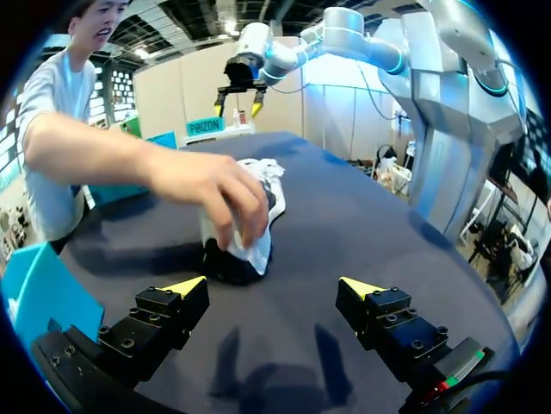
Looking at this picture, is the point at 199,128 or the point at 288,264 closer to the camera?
the point at 288,264

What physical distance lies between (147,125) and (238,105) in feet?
4.734

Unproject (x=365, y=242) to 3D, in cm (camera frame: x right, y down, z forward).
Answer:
(15.4, 5.3, 27.5)

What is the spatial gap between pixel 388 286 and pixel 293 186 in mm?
321

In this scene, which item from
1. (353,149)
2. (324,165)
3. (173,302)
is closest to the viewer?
(173,302)

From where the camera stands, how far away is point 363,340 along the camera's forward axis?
0.063 metres

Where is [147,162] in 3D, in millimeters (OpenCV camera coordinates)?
(-136, -53, 157)

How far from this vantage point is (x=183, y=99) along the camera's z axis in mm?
1942

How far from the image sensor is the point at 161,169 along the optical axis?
0.524ft

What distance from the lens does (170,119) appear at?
2.067 metres

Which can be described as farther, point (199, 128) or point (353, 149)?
point (353, 149)

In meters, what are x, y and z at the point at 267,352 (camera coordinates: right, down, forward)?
(-0.007, 0.146, 0.148)

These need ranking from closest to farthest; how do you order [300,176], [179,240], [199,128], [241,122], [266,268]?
[266,268]
[179,240]
[300,176]
[199,128]
[241,122]

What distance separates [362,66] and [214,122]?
1.675 meters

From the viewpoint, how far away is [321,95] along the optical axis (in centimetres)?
192.1

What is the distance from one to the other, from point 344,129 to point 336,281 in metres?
2.574

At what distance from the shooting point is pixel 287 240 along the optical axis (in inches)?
11.53

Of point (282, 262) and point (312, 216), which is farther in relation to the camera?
point (312, 216)

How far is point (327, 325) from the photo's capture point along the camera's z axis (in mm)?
170

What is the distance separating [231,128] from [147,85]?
5.501 ft

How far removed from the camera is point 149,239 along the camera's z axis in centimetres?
30.0

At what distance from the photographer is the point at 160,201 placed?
1.392ft

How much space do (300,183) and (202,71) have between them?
240.9cm
